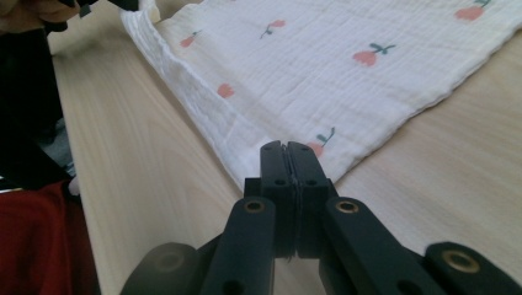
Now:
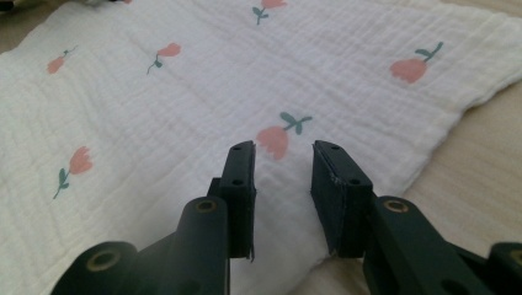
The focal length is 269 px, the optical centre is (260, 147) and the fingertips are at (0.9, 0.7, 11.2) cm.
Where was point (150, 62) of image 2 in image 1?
[262, 32]
